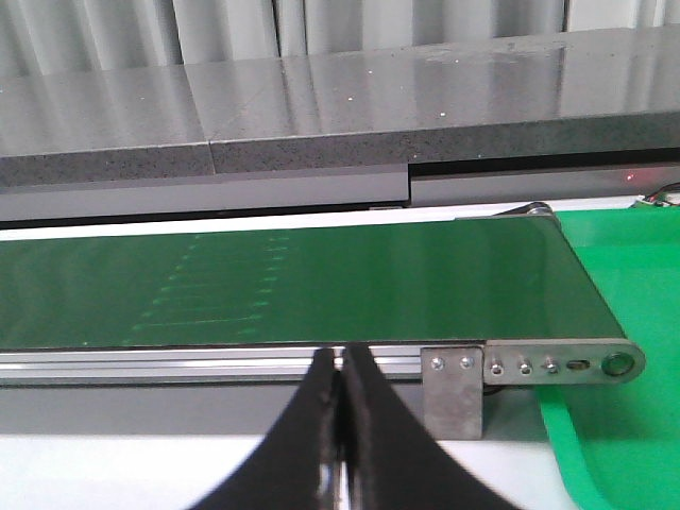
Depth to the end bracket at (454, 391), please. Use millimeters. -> 301 mm
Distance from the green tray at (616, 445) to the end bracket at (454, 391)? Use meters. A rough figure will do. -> 0.10 m
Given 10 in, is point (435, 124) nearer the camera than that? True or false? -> false
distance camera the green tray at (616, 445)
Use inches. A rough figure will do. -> 12 in
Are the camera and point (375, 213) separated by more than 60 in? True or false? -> false
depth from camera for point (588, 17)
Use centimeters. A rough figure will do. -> 107 cm
